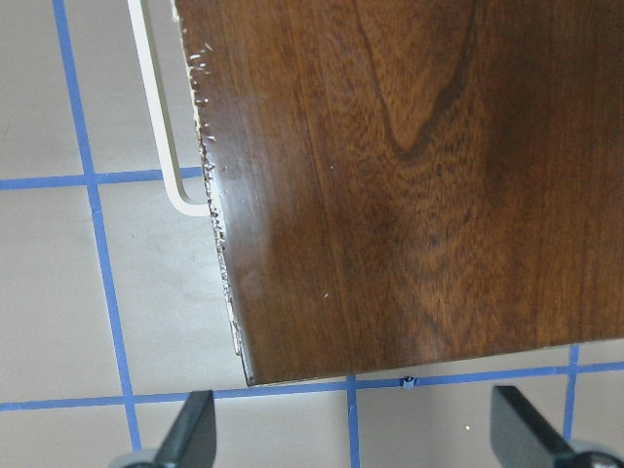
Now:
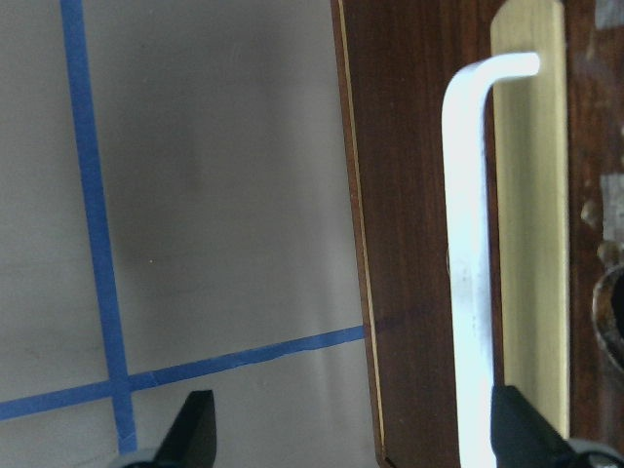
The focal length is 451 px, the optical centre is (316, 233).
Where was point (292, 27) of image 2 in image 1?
out of view
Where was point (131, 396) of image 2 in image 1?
[98, 187]
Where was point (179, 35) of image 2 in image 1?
out of view
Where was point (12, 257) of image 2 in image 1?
[30, 94]
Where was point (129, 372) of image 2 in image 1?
[96, 172]
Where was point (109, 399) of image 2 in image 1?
[86, 187]
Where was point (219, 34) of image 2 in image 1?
out of view
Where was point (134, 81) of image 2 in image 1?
out of view
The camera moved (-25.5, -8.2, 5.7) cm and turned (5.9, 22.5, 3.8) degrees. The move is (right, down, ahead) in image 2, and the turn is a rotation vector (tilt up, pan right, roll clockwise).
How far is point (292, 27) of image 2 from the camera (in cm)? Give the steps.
Match in image 1: out of view, so can't triangulate
Estimated depth ≈ 28.2 cm
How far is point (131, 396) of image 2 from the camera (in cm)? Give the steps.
Match in image 1: (98, 187)
Lens distortion: small
Without the rotation = (98, 187) rotated by (-5.9, -22.5, -3.8) degrees = (-190, 253)
Parallax in x = -190 - 131 = -321 px
Pixels from centre = -190 - 316 = -506 px
Depth = (focal length * move right - pixels from centre * move ahead) / parallax = (451 * (-25.5) - (-506) * 5.7) / (-321) = (-11500.5 - (-2884.2)) / (-321) = -8616.3 / (-321) = 26.8 cm
